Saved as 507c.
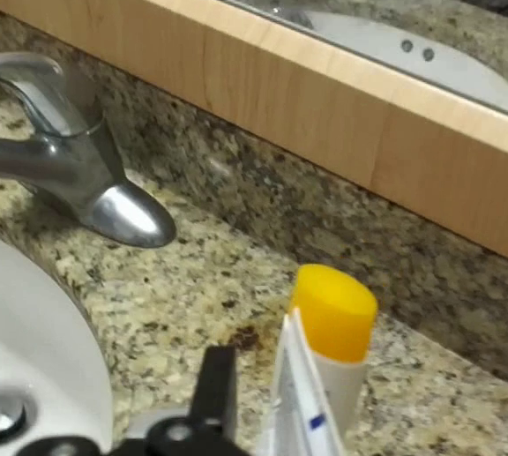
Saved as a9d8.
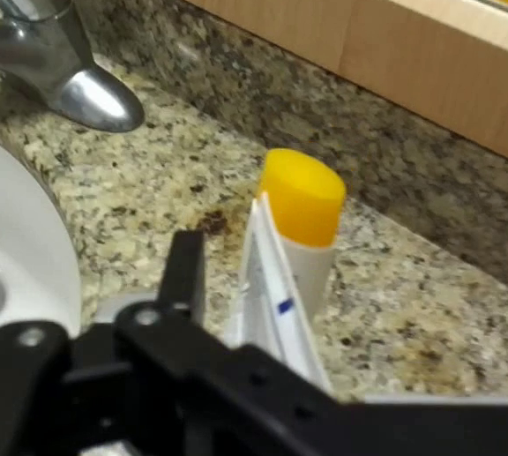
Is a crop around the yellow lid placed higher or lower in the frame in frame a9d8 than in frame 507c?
higher
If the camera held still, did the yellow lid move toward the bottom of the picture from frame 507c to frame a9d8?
no
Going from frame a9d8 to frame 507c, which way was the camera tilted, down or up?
up
